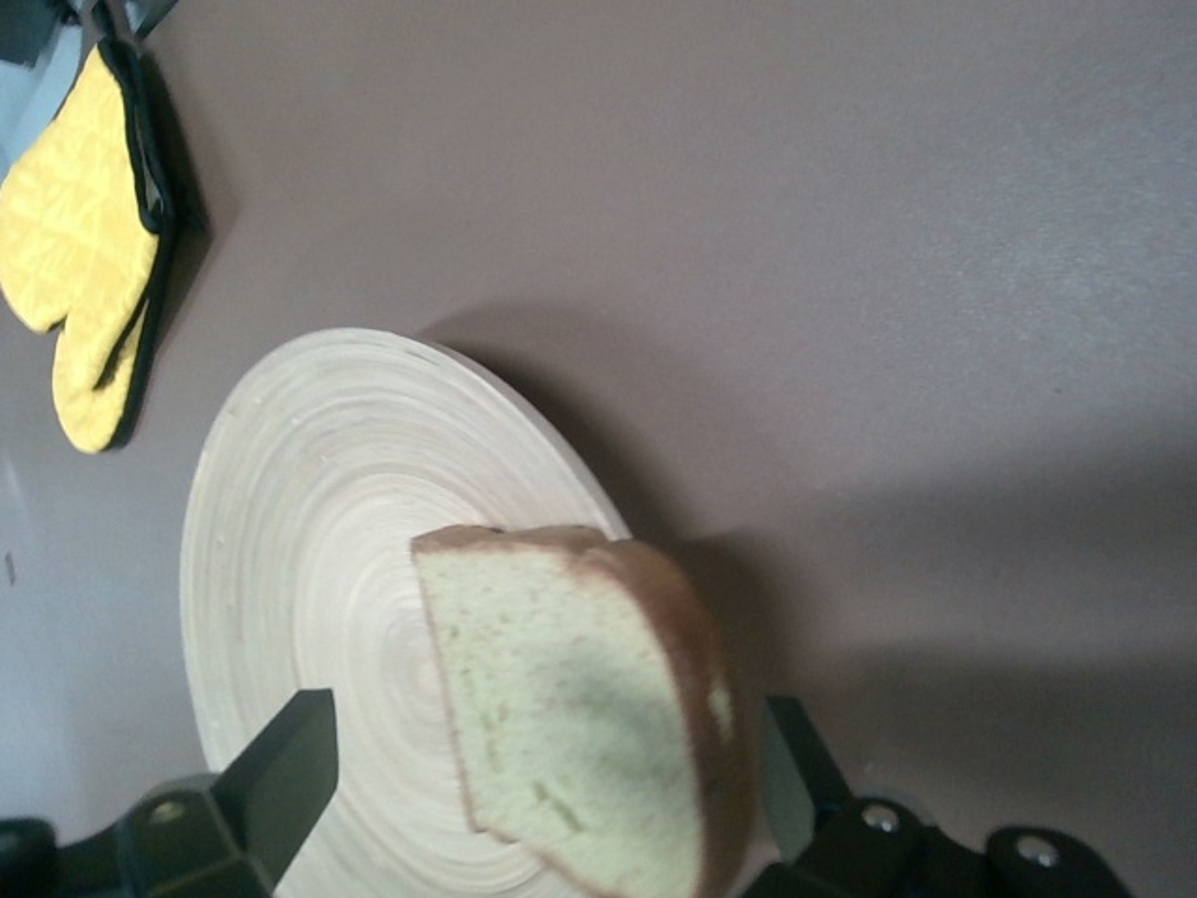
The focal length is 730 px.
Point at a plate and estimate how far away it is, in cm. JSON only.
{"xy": [360, 440], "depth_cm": 30.8}
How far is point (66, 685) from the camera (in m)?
0.629
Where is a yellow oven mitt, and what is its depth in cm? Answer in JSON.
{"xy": [85, 234], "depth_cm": 45.7}
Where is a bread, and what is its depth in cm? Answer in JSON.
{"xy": [595, 721], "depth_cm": 20.7}
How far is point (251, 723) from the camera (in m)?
0.370
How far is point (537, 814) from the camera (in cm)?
24.0
